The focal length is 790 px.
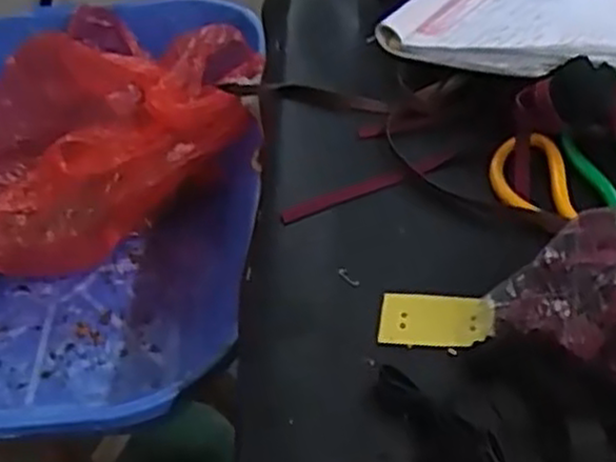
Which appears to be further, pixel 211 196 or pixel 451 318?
pixel 211 196

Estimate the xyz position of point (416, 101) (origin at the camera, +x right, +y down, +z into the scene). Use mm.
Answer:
(82, -98, 601)

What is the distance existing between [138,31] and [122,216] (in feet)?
1.116

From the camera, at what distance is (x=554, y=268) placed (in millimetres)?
430

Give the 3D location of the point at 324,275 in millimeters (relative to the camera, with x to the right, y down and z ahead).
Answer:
(11, 29, 519)

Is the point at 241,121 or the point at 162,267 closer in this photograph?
the point at 241,121

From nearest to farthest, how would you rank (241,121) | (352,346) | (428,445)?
(428,445)
(352,346)
(241,121)

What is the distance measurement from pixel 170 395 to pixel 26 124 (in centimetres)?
52.8

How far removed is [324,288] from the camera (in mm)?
514

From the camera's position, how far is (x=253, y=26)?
36.98 inches

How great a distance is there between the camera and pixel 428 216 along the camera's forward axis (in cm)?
53.3

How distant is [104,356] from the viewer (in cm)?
82.4

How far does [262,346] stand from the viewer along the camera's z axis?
0.485 metres

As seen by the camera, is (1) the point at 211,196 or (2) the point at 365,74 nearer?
(2) the point at 365,74

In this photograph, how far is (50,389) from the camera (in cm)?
80.4

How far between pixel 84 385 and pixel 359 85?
0.417m

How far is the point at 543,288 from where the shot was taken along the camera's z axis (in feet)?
1.402

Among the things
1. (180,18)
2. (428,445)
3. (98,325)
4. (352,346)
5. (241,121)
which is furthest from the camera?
(180,18)

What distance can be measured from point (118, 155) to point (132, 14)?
298mm

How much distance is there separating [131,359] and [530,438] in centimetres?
51.4

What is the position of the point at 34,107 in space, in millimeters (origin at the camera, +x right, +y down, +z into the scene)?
(-341, -153, 977)

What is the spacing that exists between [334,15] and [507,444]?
450 mm

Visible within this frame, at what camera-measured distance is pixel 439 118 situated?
0.594m
